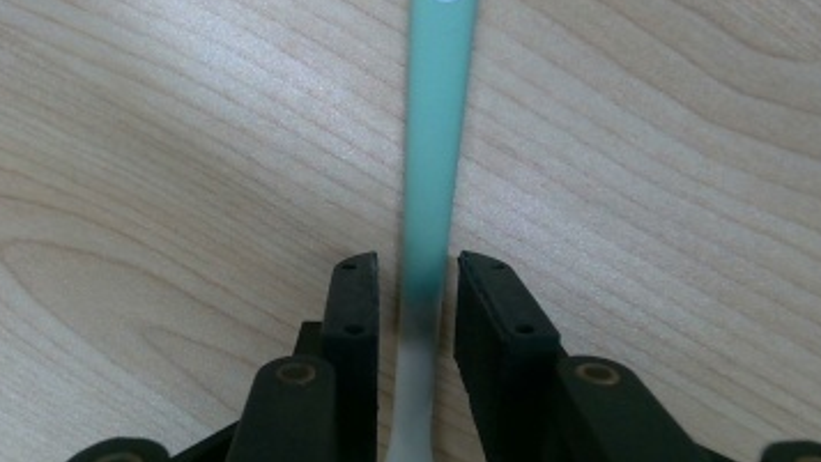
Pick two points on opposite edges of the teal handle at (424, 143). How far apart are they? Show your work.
Real span ≈ 1.2 cm
Endpoints: (405, 142), (458, 146)
Span in the image = √((458 - 405)² + (146 - 142)²) = 53 px
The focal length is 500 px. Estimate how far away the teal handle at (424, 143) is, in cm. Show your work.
Depth = focal length × real span / span in the image = 500 × 1.2 / 53 = 11.3 cm
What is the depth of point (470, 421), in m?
0.113
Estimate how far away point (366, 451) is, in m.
0.076
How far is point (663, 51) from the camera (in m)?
0.114
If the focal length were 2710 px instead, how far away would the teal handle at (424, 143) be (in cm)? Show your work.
Depth = focal length × real span / span in the image = 2710 × 1.2 / 53 = 61.4 cm
